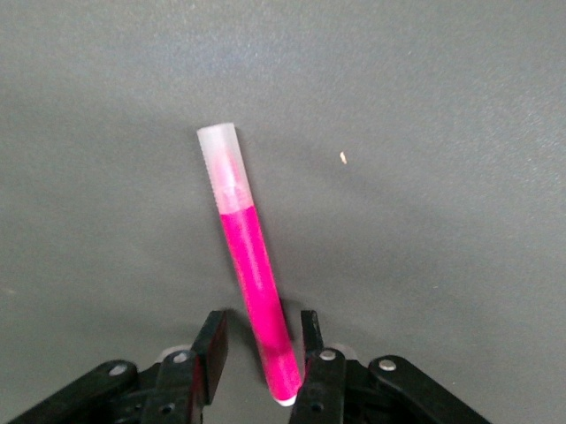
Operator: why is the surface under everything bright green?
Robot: It isn't, the surface is grey
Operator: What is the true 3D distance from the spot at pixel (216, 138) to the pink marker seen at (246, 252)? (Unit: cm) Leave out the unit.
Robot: 4.9
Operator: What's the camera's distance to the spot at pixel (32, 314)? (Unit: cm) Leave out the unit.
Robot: 17.4
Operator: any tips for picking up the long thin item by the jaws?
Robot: Grip gently around its middle
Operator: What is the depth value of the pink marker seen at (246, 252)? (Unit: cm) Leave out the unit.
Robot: 14.5
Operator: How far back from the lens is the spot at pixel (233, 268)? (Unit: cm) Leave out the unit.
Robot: 16.5
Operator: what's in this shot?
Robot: A bright pink marker-like stick with a pale, translucent end lies on a plain grey surface, with two black gripper fingers at the bottom edge.
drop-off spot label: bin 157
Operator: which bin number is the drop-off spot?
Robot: Bin 157
